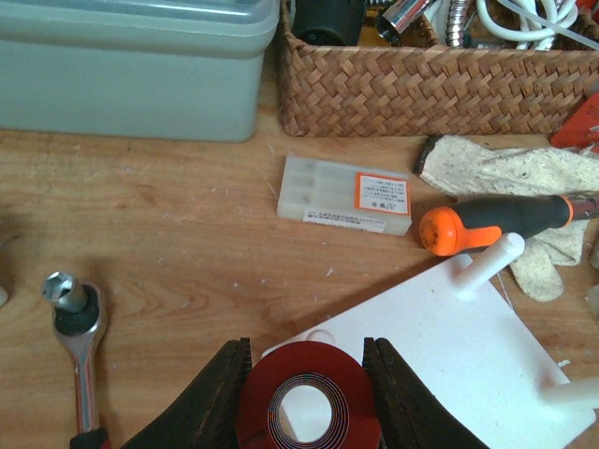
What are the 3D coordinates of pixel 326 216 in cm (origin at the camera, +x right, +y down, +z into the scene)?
(1.5, -0.9, 26.3)

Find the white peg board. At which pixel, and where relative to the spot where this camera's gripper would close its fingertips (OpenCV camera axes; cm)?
[449, 347], offset (8.6, 3.8, 12.4)

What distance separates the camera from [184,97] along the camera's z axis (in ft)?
0.818

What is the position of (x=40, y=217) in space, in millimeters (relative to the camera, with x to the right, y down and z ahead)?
(-183, -8, 249)

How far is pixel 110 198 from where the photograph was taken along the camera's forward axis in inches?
10.36

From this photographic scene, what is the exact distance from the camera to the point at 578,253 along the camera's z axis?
10.74 inches

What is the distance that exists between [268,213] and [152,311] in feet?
0.339

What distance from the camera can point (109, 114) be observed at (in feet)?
0.862

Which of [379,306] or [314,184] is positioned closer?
[379,306]

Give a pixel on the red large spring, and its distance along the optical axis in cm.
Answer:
[304, 403], 19.4 cm

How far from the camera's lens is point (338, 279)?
0.251m

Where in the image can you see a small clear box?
(345, 195)

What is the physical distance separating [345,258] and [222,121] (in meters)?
0.137

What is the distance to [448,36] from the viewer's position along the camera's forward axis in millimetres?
274

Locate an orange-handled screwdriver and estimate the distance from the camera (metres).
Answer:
(496,224), 0.241 metres

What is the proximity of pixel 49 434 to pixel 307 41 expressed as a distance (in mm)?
278

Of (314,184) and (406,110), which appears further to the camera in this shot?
(406,110)

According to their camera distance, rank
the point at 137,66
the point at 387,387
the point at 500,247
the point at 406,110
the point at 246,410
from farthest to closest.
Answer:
the point at 406,110 → the point at 137,66 → the point at 500,247 → the point at 246,410 → the point at 387,387

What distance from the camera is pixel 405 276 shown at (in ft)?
0.848

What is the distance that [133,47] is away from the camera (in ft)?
0.687

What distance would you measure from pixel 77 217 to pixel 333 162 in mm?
189
